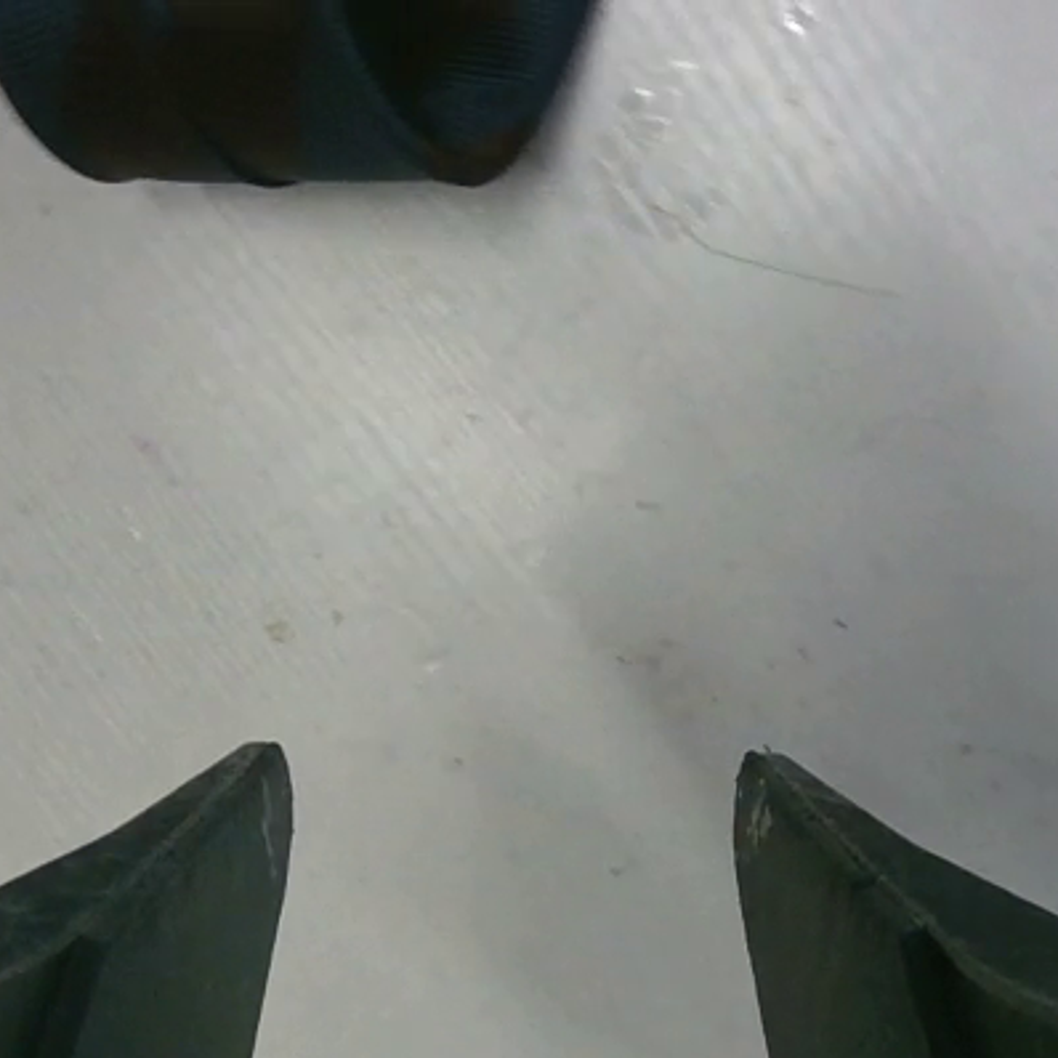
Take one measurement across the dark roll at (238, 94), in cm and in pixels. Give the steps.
Real size ≈ 8.7 cm
Edge pixels: (3, 94), (562, 94)
Apparent size = 562 - 3 = 559 px
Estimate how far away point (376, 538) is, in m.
0.220
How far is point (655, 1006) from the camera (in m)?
0.234
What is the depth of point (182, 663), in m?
0.237
